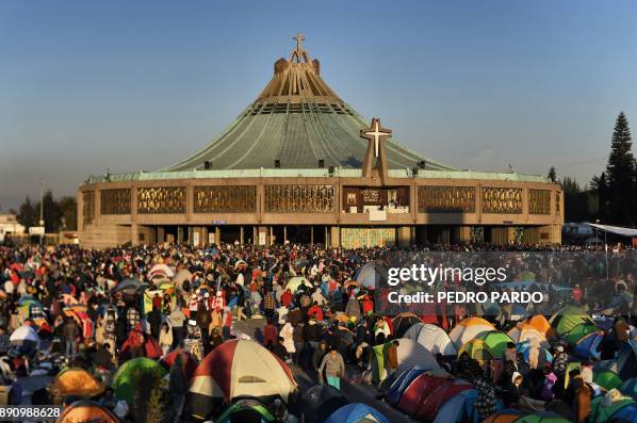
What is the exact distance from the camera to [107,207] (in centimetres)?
7046

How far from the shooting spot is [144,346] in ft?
52.9

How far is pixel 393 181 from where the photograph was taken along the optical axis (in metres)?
64.6

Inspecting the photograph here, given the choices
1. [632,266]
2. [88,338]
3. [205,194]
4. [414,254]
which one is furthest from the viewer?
[205,194]

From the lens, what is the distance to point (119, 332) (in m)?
18.1

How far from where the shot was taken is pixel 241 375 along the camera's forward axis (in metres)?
13.9

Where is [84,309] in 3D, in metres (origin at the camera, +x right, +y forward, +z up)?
(-4.80, 19.54, -2.01)

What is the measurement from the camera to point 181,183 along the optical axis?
65.9 metres

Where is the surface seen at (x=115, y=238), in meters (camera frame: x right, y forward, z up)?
(-14.74, 69.16, -1.93)

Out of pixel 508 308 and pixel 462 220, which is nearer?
pixel 508 308

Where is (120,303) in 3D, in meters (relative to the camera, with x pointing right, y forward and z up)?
(-4.45, 21.46, -2.06)

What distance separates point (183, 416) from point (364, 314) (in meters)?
7.54

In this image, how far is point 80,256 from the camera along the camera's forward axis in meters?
39.6

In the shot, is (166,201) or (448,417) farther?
(166,201)

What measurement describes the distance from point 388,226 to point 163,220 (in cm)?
1570

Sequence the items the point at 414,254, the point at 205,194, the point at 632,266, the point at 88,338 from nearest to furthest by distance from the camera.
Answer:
1. the point at 88,338
2. the point at 632,266
3. the point at 414,254
4. the point at 205,194

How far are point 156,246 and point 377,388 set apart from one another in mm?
34615

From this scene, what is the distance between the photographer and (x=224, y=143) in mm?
77730

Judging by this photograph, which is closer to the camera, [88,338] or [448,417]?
[448,417]

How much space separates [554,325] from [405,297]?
3.23m

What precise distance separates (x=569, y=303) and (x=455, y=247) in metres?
23.0

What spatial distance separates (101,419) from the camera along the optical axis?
11097mm

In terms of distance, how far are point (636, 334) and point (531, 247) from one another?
1173 inches
